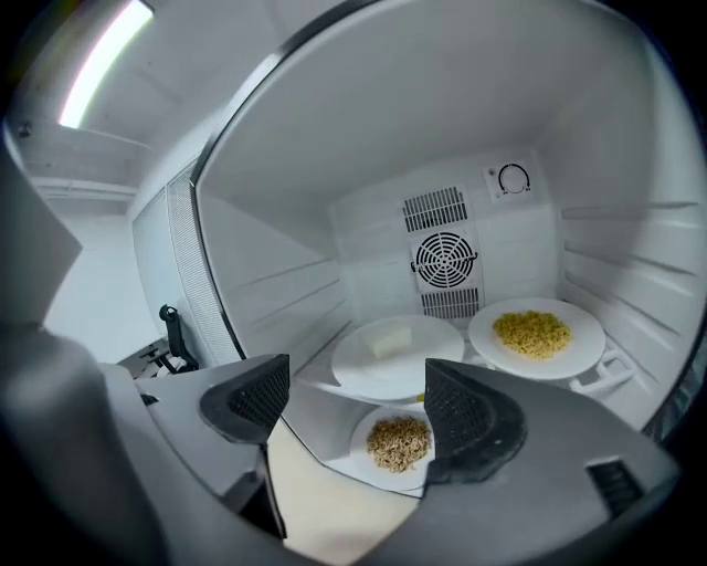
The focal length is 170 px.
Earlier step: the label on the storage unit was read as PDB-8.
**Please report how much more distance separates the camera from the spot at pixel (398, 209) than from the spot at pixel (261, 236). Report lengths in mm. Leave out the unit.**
59

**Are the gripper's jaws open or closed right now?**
They are open.

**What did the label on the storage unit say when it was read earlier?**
The label was read as PDB-8.

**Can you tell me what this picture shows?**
A gripper with dark finger pads reaches toward the inside of a white fridge-like compartment holding plates of food.

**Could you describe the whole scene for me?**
A wide-angle camera looks past two gripper fingers into a white, fridge-like compartment with a round fan grille, vents and a dial on its back wall. Inside are white plates, one with a yellow crumbly food, one with a brown crumbly food and one with a pale piece on it. To the left, outside the compartment, there are pale walls, a bright ceiling light and a black device in the background.

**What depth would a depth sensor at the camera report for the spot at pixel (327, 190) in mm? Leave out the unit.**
217

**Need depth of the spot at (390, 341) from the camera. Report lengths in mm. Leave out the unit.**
187

